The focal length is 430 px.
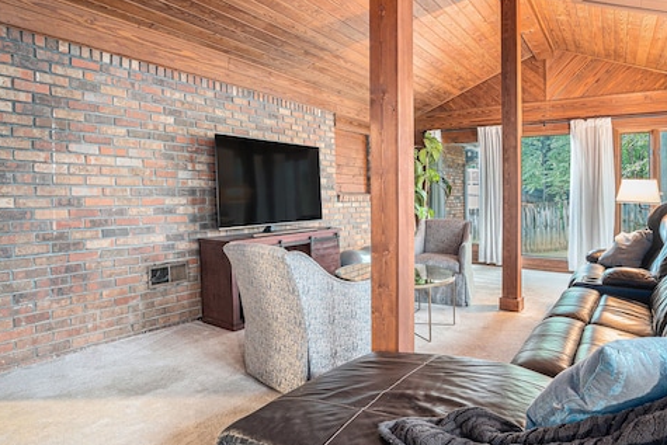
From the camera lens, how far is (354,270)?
3243 millimetres

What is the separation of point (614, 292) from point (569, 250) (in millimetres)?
3303

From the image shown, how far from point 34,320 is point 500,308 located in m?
3.90

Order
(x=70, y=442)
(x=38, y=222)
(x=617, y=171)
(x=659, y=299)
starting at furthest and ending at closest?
(x=617, y=171) > (x=38, y=222) > (x=659, y=299) > (x=70, y=442)

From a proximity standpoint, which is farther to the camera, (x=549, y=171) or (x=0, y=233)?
(x=549, y=171)

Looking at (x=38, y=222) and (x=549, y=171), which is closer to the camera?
(x=38, y=222)

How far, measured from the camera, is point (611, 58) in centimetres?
545

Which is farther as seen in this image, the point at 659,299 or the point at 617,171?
the point at 617,171

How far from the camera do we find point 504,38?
13.7 ft

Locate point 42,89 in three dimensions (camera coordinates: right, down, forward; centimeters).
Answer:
(-206, -95, 303)

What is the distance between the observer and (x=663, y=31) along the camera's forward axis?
163 inches

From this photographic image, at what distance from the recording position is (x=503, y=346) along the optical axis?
3257mm

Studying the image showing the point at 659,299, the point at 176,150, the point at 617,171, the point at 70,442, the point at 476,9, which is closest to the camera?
the point at 70,442

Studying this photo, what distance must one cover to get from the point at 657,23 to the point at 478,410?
468 centimetres

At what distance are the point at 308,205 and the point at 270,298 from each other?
2.51 meters

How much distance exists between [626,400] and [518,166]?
12.1 ft

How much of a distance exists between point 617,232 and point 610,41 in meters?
2.49

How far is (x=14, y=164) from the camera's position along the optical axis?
9.53 ft

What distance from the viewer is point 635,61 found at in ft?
17.2

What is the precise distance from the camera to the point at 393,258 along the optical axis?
2.14 meters

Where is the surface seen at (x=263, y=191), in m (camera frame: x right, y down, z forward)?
(-0.72, -0.33, 4.44)

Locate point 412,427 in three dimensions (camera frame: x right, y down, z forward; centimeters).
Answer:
(20, 50, 110)

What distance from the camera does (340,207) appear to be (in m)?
5.86
